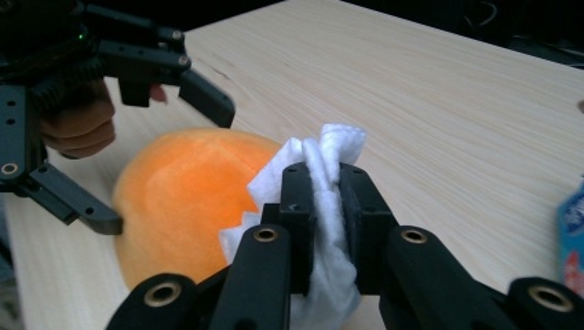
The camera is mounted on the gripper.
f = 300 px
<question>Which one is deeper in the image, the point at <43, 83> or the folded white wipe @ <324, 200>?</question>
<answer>The point at <43, 83>.</answer>
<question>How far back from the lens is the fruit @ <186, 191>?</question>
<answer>117 millimeters.</answer>
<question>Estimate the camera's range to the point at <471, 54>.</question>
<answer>420 millimeters.</answer>
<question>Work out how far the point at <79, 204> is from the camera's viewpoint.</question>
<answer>128 millimeters.</answer>
